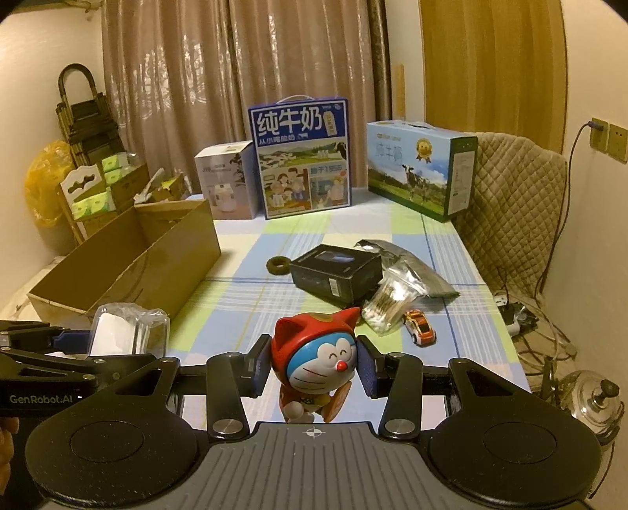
> Quick one: depth of the cardboard box seen at (422, 165)? Round it. Tell me briefly.
Around 0.62 m.
> Quick one: depth of the black carton seen at (336, 273)? Round it. Tell me briefly.
Around 0.41 m.
> Quick one: depth of the red-hooded blue cat figurine seen at (313, 347)? Round it. Tell me briefly.
Around 0.12 m.
> check: width of the red-hooded blue cat figurine seen at (313, 347) < 0.06 m? (yes/no)
yes
> Can u tell how long the black carton seen at (336, 273) is
Round it. Tell me briefly.
It's 0.14 m long.
